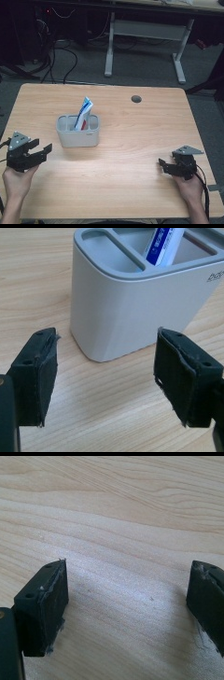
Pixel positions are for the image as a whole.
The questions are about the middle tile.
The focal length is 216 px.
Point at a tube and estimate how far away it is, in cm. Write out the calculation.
Position in the image: (165, 236)
Edges: (154, 233), (179, 242)
Span in the image = √((179 - 154)² + (242 - 233)²) = 27 px
Real span ≈ 2.3 cm
Distance = focal length · real span / span in the image = 216 · 2.3 / 27 = 18.4 cm
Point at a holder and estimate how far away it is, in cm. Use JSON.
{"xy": [144, 298], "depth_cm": 16.5}
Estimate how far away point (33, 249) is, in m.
0.36
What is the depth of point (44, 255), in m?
0.35
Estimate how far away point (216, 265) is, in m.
0.18
